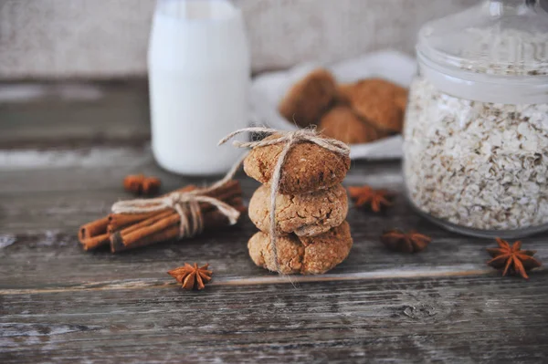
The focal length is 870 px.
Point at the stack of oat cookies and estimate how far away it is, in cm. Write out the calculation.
Position in the image: (299, 209)
Edges: (295, 145), (304, 273)
Size in pixels = √((304 − 295)² + (273 − 145)²) = 128 px
Real size ≈ 6.2 cm
Distance = focal length × real size / size in pixels = 870 × 6.2 / 128 = 42.1 cm
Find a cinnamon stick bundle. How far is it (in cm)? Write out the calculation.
Position in the image: (157, 222)
Edges: (80, 242), (241, 200)
Size in pixels = √((241 − 80)² + (242 − 200)²) = 166 px
Real size ≈ 8.8 cm
Distance = focal length × real size / size in pixels = 870 × 8.8 / 166 = 46.1 cm
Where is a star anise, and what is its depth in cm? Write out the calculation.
Position in the image: (512, 258)
Edges: (487, 251), (540, 265)
Size in pixels = √((540 − 487)² + (265 − 251)²) = 55 px
Real size ≈ 2.7 cm
Distance = focal length × real size / size in pixels = 870 × 2.7 / 55 = 42.7 cm
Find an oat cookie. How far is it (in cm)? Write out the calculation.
Position in the image: (298, 167)
Edges: (244, 162), (347, 170)
Size in pixels = √((347 − 244)² + (170 − 162)²) = 103 px
Real size ≈ 4.9 cm
Distance = focal length × real size / size in pixels = 870 × 4.9 / 103 = 41.4 cm
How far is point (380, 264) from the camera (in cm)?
44.4
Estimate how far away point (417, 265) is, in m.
0.443
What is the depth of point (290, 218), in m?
0.416
